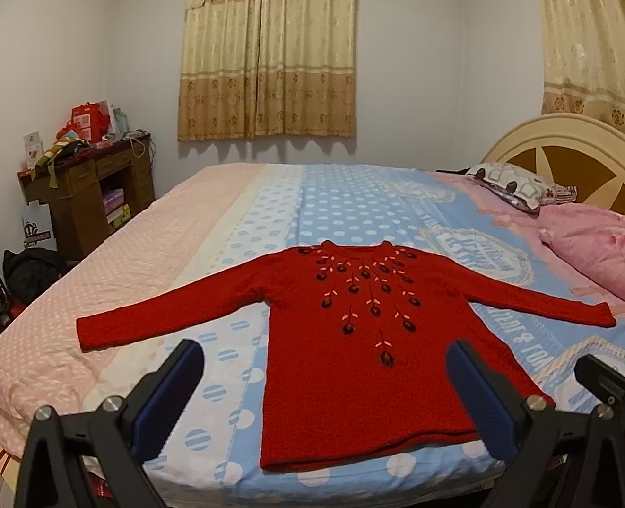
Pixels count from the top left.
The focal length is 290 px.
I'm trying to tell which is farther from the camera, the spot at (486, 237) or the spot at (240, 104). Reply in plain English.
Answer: Between the spot at (240, 104) and the spot at (486, 237), the one that lies farther from the camera is the spot at (240, 104).
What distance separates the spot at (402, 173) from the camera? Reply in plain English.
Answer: Looking through the camera, the spot at (402, 173) is about 57.7 inches away.
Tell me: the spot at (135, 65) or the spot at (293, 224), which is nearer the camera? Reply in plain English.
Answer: In the comparison between the spot at (135, 65) and the spot at (293, 224), the closer to the camera is the spot at (293, 224).
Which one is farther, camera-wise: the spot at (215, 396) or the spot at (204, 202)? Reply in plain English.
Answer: Comparing the spot at (204, 202) and the spot at (215, 396), the more distant object is the spot at (204, 202).
